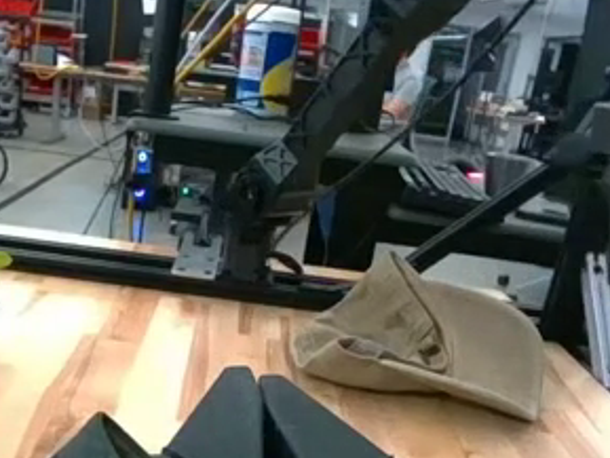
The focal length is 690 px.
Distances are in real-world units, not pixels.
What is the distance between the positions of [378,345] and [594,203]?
0.278m

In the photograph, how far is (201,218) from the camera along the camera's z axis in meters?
0.796

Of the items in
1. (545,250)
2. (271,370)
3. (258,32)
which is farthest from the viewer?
(258,32)

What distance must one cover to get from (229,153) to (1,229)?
35.3 centimetres

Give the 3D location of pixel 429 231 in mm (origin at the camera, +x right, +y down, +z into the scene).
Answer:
(187, 5, 1106)

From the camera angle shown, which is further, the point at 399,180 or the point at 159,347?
the point at 399,180

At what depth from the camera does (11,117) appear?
4.021 metres

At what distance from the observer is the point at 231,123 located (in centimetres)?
107.8

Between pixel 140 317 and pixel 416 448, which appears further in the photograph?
pixel 140 317

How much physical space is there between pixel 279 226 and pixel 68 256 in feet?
0.785

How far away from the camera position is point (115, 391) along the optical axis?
509 mm

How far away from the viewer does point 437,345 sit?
0.648m

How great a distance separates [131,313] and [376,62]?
33.1cm

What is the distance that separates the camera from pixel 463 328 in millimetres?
661

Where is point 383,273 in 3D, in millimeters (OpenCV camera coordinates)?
(74, 45, 693)

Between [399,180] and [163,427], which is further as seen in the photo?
[399,180]

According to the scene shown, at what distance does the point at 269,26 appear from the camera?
48.54 inches

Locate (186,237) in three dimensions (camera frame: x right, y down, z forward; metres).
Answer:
(-0.144, 0.010, 0.813)

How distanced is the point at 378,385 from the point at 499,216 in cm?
27.6

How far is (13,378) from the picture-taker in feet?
1.632

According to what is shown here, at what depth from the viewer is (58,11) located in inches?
157.99

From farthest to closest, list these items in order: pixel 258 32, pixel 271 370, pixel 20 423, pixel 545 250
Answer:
1. pixel 258 32
2. pixel 545 250
3. pixel 271 370
4. pixel 20 423

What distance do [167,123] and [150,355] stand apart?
51.0cm
